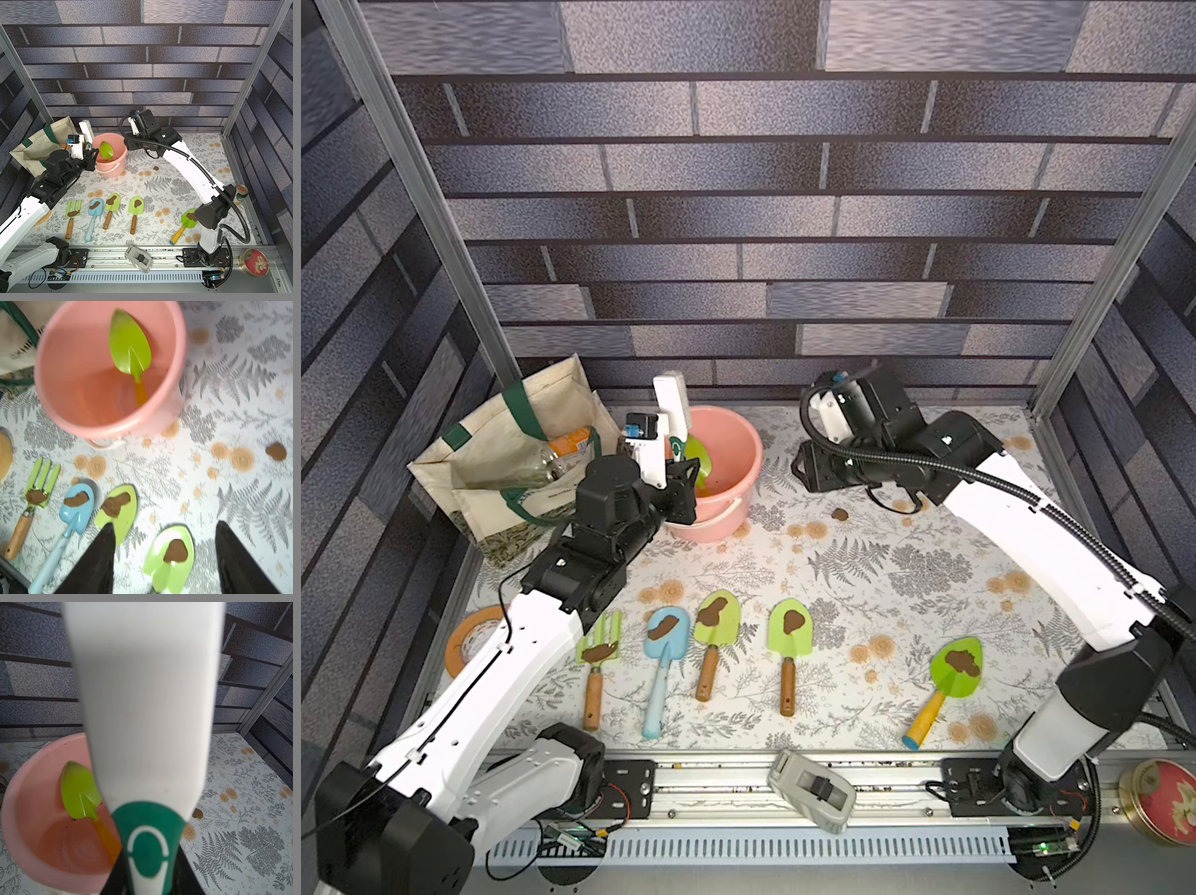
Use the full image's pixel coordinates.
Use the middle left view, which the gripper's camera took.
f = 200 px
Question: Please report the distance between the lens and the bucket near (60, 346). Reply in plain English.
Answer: Roughly 31.3 cm from the viewpoint.

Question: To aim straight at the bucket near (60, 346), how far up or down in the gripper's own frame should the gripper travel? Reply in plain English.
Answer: Just 4.1 cm up.

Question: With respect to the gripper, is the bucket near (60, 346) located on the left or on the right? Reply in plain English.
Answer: Left for the bucket near (60, 346).

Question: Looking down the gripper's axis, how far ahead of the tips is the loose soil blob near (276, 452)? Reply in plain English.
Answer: About 22.4 cm along the axis.

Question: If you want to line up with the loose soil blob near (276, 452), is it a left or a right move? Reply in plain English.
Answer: Right, no doubt.

